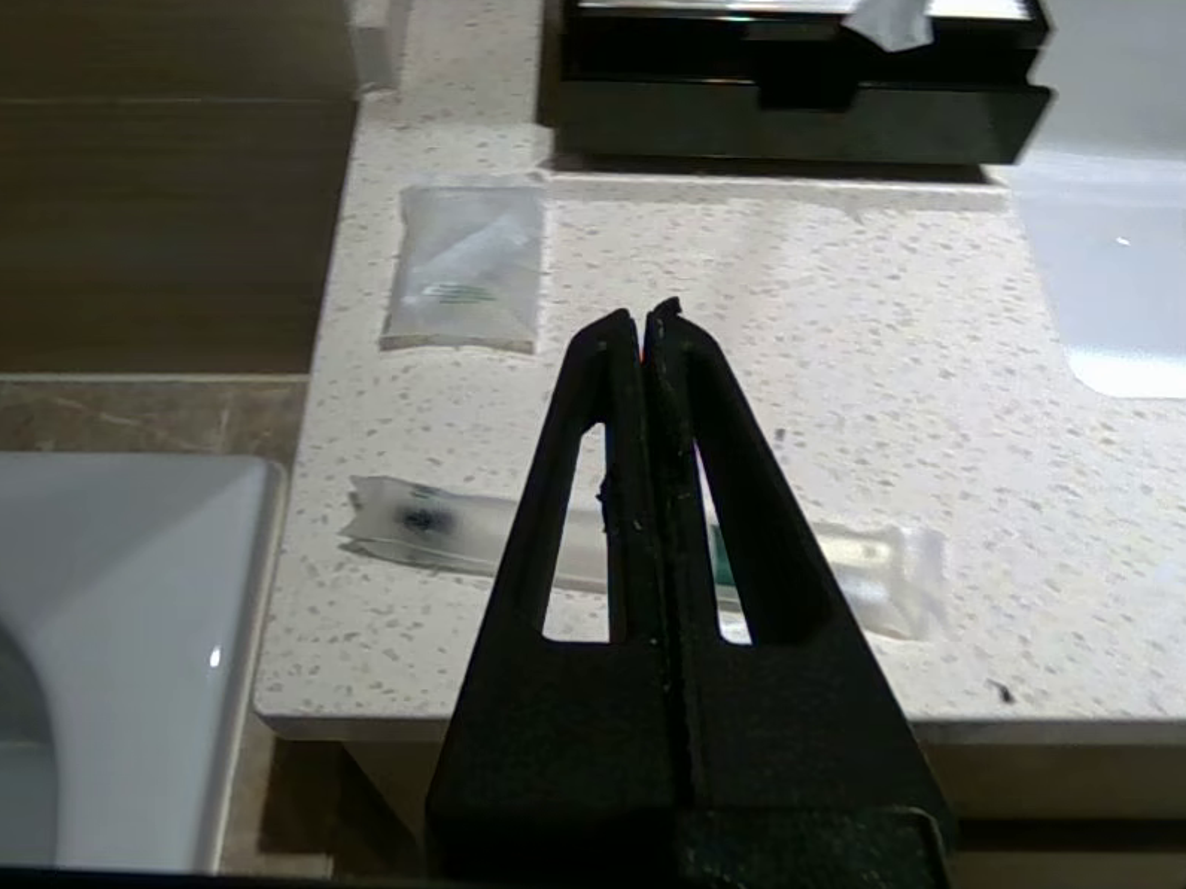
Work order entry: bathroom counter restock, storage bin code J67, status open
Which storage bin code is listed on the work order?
The storage bin code listed is J67.

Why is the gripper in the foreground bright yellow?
The gripper in the foreground is actually black, not yellow.

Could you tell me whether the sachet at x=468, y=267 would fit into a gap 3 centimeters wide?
nope

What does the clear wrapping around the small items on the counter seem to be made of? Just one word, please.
Plastic

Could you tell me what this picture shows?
A black two-fingered gripper reaches over a pale speckled countertop with a couple of small wrapped items, a dark glossy box at the back and white basin-like fixtures at the sides.

